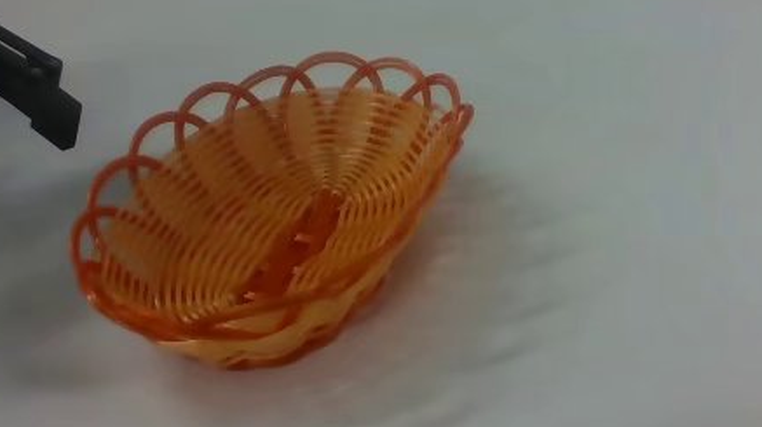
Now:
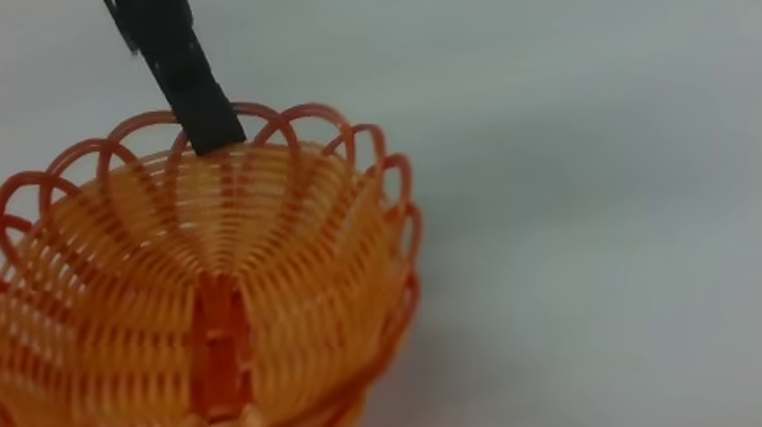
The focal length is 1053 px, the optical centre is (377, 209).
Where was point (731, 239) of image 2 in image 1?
[736, 196]
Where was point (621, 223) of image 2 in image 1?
[629, 186]
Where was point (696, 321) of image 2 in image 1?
[707, 273]
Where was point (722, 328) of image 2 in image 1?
[732, 279]
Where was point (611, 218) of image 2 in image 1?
[618, 181]
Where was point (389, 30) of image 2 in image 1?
[390, 13]
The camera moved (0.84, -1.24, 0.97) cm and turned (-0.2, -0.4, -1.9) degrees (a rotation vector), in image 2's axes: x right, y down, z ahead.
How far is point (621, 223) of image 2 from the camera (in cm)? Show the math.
In image 1: (629, 186)
Lens distortion: small
Without the rotation = (629, 186) rotated by (0.2, 0.4, 1.9) degrees = (637, 191)
Parallax in y = 191 - 223 = -32 px
Pixels from centre = 191 - 209 = -18 px
Depth = (focal length * move down - pixels from centre * move ahead) / parallax = (1053 * (-1.24) - (-18) * 0.97) / (-32) = (-1305.72 - (-17.46)) / (-32) = -1288.26 / (-32) = 40.3 cm
